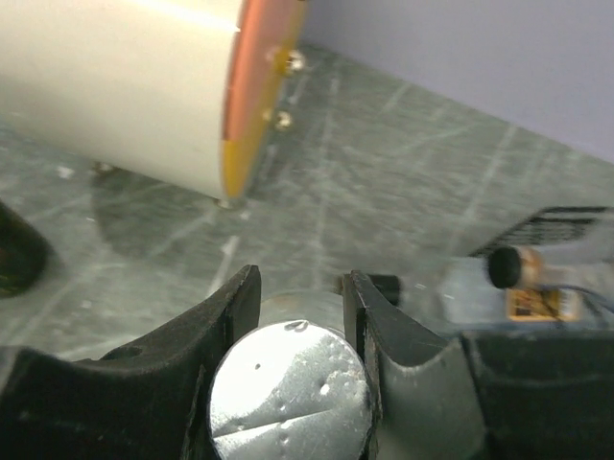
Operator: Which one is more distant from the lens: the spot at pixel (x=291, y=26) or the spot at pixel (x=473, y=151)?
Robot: The spot at pixel (x=473, y=151)
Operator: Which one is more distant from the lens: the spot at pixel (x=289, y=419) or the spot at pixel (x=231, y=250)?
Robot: The spot at pixel (x=231, y=250)
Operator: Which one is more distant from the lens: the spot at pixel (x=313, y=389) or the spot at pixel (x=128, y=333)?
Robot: The spot at pixel (x=128, y=333)
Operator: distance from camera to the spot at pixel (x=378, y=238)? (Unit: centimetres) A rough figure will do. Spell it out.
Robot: Forty-four centimetres
